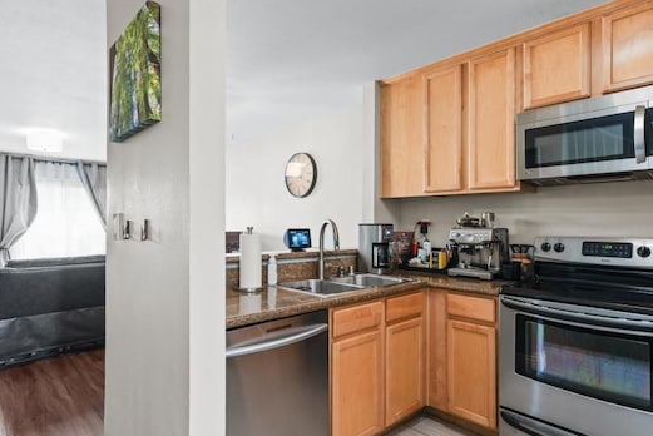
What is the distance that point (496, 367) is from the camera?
2.07 metres

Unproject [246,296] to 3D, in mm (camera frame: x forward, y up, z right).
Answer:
(1889, -397, -407)

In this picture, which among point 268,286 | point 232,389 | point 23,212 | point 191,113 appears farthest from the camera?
point 23,212

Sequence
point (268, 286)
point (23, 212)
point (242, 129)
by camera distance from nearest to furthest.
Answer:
point (268, 286) → point (242, 129) → point (23, 212)

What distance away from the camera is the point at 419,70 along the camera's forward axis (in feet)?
9.18

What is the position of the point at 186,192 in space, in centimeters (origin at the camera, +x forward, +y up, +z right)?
(118, 8, -45)

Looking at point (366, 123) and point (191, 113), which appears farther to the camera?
point (366, 123)

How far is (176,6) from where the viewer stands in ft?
4.05

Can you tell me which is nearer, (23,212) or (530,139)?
(530,139)

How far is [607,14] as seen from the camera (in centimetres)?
203

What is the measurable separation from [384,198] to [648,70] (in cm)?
173

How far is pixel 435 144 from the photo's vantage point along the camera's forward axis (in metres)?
2.74

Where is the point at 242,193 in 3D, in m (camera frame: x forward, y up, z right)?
(5.23, 0.34, -1.18)

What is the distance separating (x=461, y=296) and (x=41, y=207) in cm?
693

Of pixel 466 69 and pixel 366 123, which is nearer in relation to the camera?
pixel 466 69

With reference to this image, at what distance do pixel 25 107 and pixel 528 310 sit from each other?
4492 millimetres

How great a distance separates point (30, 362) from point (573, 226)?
454 cm

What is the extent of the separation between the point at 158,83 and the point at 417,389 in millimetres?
2165

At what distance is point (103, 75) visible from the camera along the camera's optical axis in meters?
2.86

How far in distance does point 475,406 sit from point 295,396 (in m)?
1.16

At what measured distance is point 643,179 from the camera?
2.10 meters

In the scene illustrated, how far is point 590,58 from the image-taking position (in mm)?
2090

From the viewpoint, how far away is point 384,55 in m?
2.57
